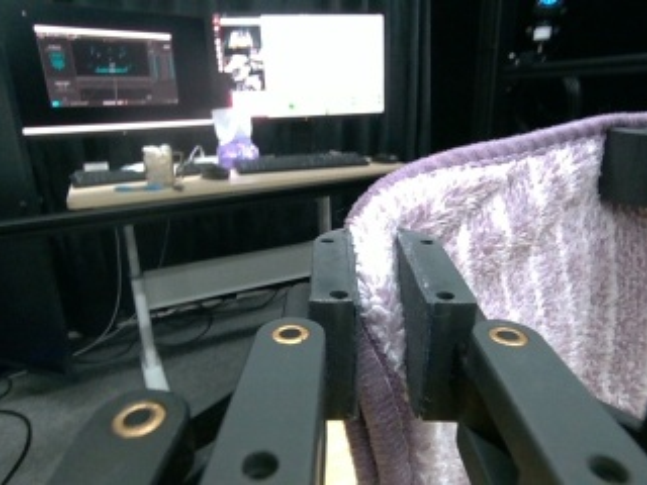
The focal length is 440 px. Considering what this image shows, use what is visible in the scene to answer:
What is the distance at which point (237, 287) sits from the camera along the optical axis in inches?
69.46

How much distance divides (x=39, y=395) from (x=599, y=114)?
2002 mm

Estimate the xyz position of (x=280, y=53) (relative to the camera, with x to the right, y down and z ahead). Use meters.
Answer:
(-0.154, -0.669, 1.553)

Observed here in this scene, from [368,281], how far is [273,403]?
4.6cm

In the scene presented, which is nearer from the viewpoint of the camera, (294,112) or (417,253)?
(417,253)

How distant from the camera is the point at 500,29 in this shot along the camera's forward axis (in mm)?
1261

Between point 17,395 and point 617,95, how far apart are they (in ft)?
6.932

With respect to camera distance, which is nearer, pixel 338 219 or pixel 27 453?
pixel 27 453

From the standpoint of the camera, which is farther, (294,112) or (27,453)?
(294,112)

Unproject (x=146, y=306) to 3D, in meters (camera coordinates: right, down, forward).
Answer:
(-0.619, 0.223, 1.543)

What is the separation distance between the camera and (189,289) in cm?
167.1

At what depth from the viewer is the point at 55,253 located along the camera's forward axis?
172.8 centimetres

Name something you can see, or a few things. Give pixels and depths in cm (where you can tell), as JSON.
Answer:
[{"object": "towel", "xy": [528, 263], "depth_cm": 12.5}, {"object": "desk", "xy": [205, 186]}, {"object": "keyboard", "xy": [304, 160], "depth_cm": 148.5}]

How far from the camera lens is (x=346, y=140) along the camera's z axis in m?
2.250

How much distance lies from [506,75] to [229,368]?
4.527ft

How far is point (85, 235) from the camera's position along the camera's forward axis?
5.786 ft

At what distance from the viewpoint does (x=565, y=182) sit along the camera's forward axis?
140mm

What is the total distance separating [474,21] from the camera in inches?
51.33
